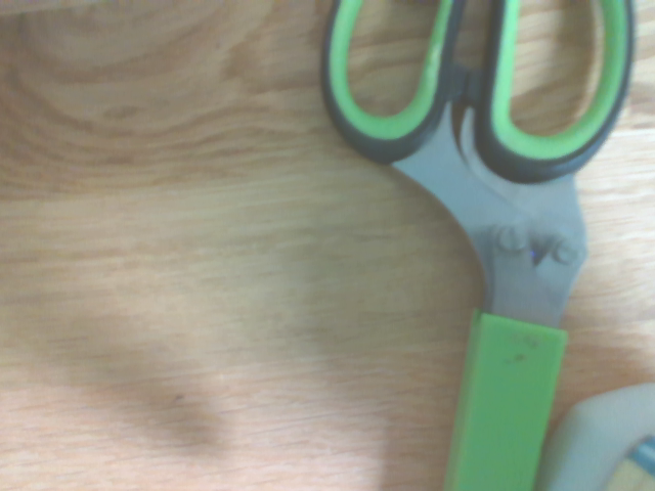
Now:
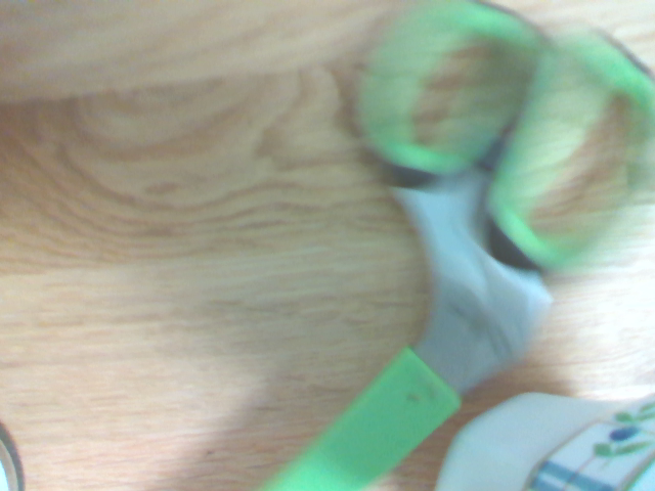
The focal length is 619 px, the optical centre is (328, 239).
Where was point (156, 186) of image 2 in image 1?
[115, 110]
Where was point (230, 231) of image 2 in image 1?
[198, 159]
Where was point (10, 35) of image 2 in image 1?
out of view
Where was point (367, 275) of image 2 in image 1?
[347, 206]
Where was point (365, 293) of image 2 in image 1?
[345, 224]
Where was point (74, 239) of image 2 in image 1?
[27, 169]
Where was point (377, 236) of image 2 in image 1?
[356, 164]
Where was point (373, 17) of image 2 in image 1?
out of view
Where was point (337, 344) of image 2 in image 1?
[314, 280]
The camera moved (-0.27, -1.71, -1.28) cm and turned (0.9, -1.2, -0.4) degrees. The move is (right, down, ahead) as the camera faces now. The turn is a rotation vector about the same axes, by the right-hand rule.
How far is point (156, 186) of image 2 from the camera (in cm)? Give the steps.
Same point in image 1: (115, 110)
Lens distortion: small
Without the rotation = (115, 110) rotated by (-0.9, 1.2, 0.4) degrees = (131, 120)
Disparity in y = 120 - 186 = -66 px
Pixels from centre = 120 - 239 = -119 px
Depth = (focal length × move down - pixels from centre × move ahead) / disparity = (619 × (-1.71) - (-119) × (-1.28)) / (-66) = (-1058.49 - 152.32) / (-66) = -1210.81 / (-66) = 18.3 cm
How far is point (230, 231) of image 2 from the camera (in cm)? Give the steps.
Same point in image 1: (198, 159)
Lens distortion: small
Without the rotation = (198, 159) rotated by (-0.9, 1.2, 0.4) degrees = (212, 168)
Disparity in y = 168 - 231 = -63 px
Pixels from centre = 168 - 239 = -71 px
Depth = (focal length × move down - pixels from centre × move ahead) / disparity = (619 × (-1.71) - (-71) × (-1.28)) / (-63) = (-1058.49 - 90.88) / (-63) = -1149.37 / (-63) = 18.2 cm
